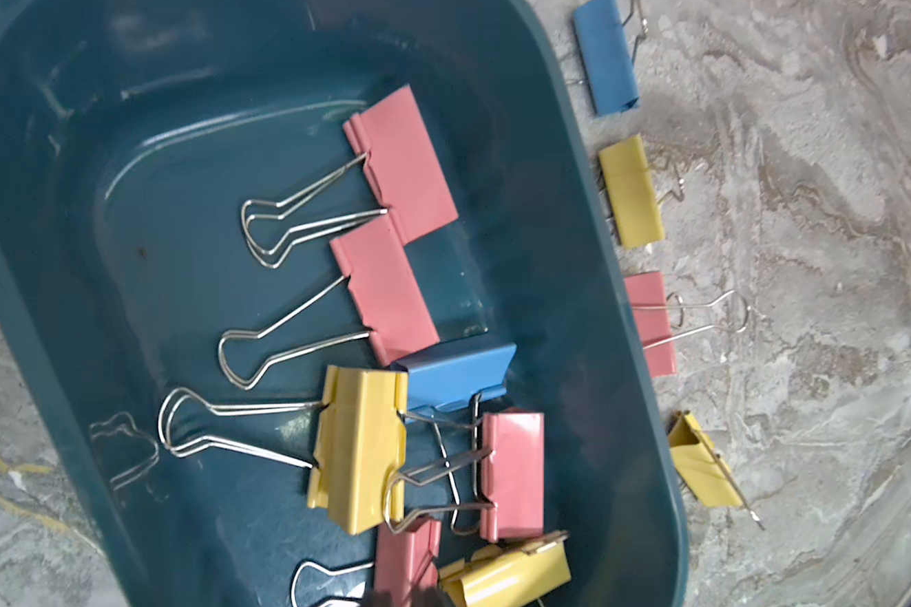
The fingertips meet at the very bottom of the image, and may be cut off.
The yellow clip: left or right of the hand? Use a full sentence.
Relative to the gripper, the yellow clip is on the right.
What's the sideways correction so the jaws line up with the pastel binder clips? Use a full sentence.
The off-center distance of the pastel binder clips from the gripper centerline is 1.4 centimetres left.
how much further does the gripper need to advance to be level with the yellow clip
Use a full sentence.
The forward offset of the yellow clip from the gripper's fingertips along the tool axis is 6.3 centimetres.
